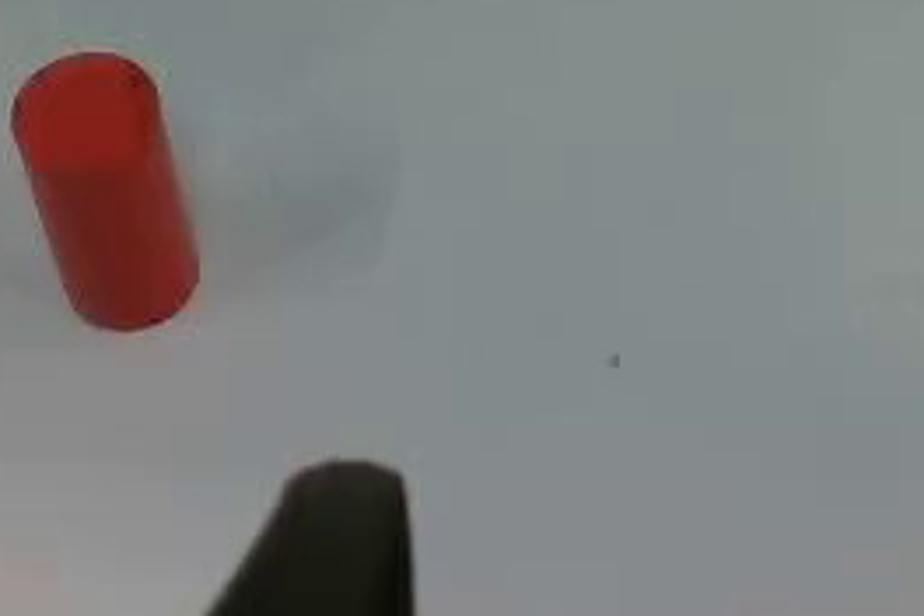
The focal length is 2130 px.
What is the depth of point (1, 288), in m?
0.447
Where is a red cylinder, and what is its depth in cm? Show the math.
Pixel: (106, 190)
Edges: (39, 209), (181, 172)
Apparent size = √((181 − 39)² + (209 − 172)²) = 147 px
Actual size ≈ 2.8 cm
Depth = focal length × actual size / apparent size = 2130 × 2.8 / 147 = 40.6 cm
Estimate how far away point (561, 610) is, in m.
0.399
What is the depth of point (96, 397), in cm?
42.9
